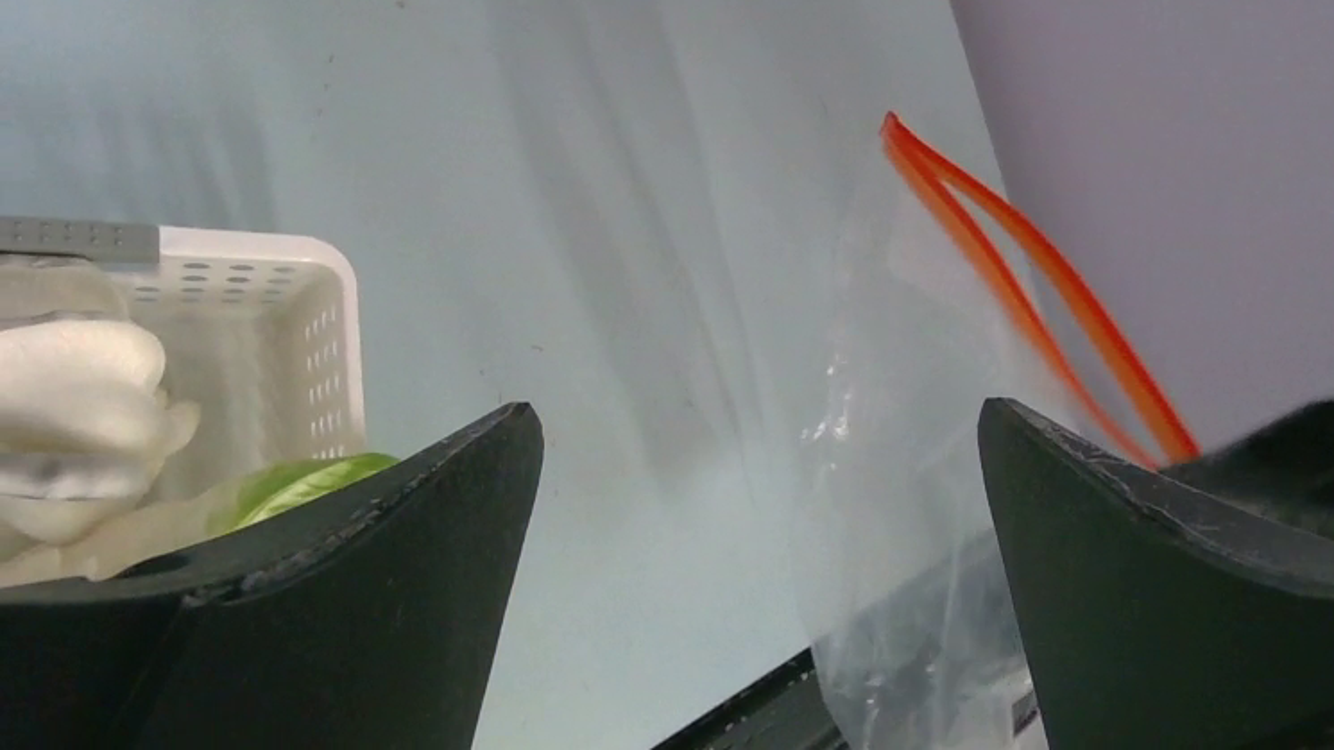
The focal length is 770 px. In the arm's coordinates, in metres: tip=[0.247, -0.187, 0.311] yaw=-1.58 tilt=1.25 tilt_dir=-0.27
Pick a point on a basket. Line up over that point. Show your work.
Basket: at (244, 298)
Going straight down, the gripper lands at: (378, 498)
Error right in the image ≈ -0.073 m
Error up in the image ≈ 0.082 m
Image right, in the arm's axes = (cos(yaw), sin(yaw)) = (cos(-1.58), sin(-1.58)) = (-0.009, -1.000)
Image up, in the arm's axes = (-sin(yaw), cos(yaw)) = (1.000, -0.009)
Move = error right * image right + error up * image up = -0.073 * (-0.009, -1.000) + 0.082 * (1.000, -0.009) = (0.083, 0.072) m
Target = tip + move = (0.247, -0.187) + (0.083, 0.072) = (0.330, -0.115) m
Length of the move = sqrt(0.083^2 + 0.072^2) = 0.110 m
Lined up before the move (within 0.02 m)? 0.110 >= 0.02, so no
